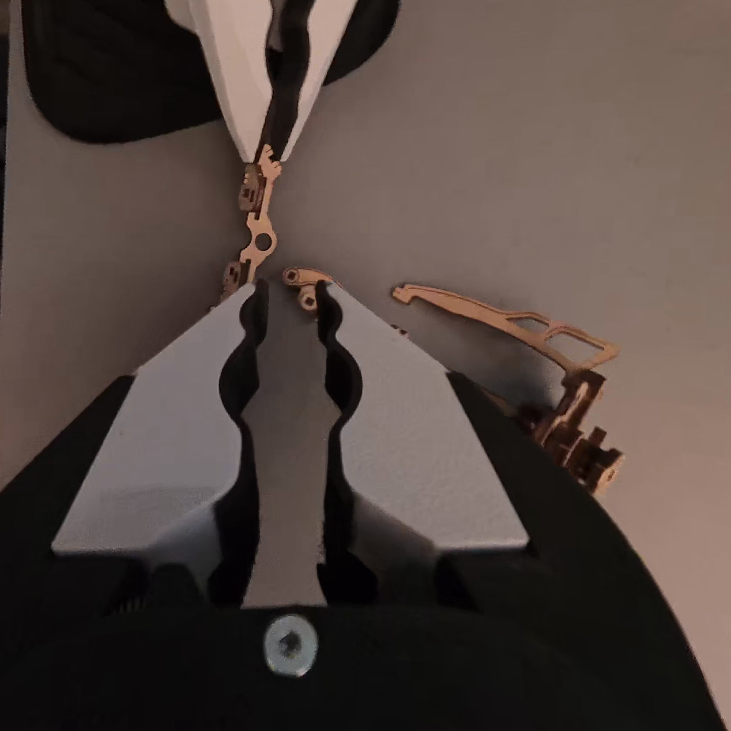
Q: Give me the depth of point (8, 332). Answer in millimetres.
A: Around 201 millimetres
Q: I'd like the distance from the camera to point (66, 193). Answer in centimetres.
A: Around 20.3 centimetres
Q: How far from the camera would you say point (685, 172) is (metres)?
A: Around 0.191 metres
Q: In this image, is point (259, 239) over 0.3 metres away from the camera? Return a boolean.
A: False
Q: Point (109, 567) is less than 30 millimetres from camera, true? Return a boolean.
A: False
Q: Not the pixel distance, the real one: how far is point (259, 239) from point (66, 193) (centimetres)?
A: Around 10.7 centimetres
